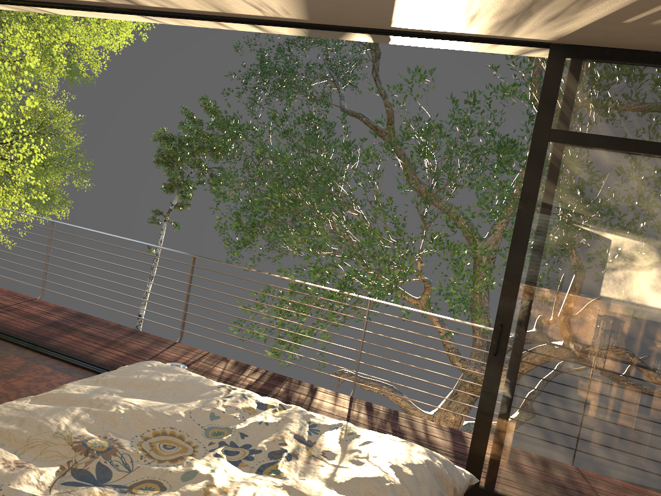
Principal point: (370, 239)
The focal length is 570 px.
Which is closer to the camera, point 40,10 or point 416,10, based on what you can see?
point 416,10

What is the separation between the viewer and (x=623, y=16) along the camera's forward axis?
212 cm

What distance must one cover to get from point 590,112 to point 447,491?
6.35 ft

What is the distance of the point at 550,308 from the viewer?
2941mm

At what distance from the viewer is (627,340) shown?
9.26ft

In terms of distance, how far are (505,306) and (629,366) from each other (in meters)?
0.66

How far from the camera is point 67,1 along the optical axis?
3909mm

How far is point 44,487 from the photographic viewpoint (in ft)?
5.07

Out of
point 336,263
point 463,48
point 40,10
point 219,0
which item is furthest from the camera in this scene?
point 336,263

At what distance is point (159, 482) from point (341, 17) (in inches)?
93.2

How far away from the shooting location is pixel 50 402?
81.9 inches

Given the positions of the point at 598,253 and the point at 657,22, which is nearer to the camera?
the point at 657,22

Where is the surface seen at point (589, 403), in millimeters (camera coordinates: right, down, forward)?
(1103, 827, 2882)

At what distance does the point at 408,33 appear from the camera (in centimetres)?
322

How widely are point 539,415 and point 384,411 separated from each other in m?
1.51

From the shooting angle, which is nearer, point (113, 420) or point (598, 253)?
point (113, 420)

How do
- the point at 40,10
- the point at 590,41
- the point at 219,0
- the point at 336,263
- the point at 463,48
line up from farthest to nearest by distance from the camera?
the point at 336,263 → the point at 40,10 → the point at 463,48 → the point at 219,0 → the point at 590,41

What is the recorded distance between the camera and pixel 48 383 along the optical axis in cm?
364

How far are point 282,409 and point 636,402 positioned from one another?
5.67 ft

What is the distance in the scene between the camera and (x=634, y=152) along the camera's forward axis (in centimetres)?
281

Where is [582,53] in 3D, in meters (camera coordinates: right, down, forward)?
(1.07, -0.94, 2.88)

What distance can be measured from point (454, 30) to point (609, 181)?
1.10 m

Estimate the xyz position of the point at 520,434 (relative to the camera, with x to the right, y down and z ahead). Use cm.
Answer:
(79, 103, 299)
